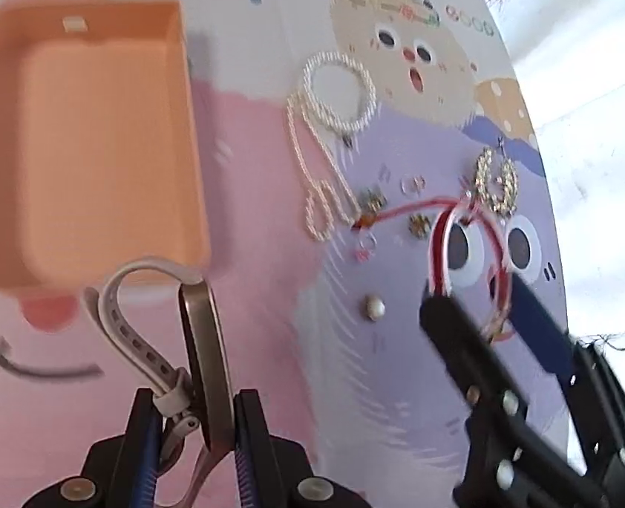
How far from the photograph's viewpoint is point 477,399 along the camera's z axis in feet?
0.462

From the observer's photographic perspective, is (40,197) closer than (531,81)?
Yes

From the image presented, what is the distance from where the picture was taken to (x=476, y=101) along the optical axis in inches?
17.47

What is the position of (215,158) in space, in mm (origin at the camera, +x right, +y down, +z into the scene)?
(-63, -64, 296)

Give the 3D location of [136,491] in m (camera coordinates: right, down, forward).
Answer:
(-0.029, 0.042, 0.068)

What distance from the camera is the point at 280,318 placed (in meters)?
0.298

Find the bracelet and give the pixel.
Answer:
(471, 257)

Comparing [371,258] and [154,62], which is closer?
[154,62]

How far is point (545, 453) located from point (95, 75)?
0.316 m

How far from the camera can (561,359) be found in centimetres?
18.8

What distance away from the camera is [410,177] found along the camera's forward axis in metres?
0.374

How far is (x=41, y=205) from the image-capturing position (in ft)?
0.771

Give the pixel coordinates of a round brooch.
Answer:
(375, 307)

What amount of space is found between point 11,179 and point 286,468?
0.795 ft

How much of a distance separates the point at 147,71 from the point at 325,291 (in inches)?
7.69

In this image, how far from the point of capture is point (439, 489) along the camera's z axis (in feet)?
1.138

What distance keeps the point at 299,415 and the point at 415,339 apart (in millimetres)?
113

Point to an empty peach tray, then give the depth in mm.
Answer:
[82, 160], 250 mm

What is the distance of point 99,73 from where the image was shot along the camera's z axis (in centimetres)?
26.3

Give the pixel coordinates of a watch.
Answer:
[204, 350]

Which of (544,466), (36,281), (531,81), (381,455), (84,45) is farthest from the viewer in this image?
(531,81)
